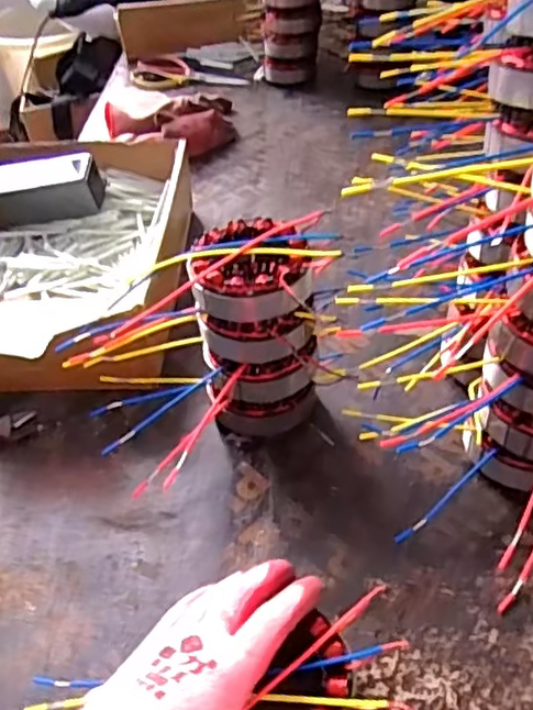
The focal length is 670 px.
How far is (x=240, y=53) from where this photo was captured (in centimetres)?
114.0

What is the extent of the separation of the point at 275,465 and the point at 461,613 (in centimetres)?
16.7

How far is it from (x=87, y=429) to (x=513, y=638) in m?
0.350

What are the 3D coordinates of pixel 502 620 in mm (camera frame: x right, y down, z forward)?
(146, 164, 421)

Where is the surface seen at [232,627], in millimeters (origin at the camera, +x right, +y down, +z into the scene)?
(-18, 142, 357)

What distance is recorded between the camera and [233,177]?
33.57 inches

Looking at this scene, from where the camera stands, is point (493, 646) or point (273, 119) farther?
point (273, 119)

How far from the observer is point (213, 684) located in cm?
32.4

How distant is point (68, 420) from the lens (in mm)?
570

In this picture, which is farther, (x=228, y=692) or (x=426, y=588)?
(x=426, y=588)

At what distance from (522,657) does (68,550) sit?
30.3 centimetres

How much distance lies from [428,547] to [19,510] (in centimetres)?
29.8

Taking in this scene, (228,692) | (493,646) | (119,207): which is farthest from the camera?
(119,207)

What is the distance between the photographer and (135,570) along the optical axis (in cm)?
46.4

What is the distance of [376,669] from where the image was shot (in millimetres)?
406

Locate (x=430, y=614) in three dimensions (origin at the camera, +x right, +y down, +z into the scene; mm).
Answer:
(103, 163, 428)

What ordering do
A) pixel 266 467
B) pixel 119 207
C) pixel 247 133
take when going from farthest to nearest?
pixel 247 133 > pixel 119 207 > pixel 266 467

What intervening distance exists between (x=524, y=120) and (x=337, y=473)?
277 millimetres

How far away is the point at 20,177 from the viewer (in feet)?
2.440

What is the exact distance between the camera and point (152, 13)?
1100 mm

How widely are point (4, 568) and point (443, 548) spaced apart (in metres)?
0.301

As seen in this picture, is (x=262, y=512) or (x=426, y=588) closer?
(x=426, y=588)

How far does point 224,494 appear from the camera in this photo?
50.7 cm
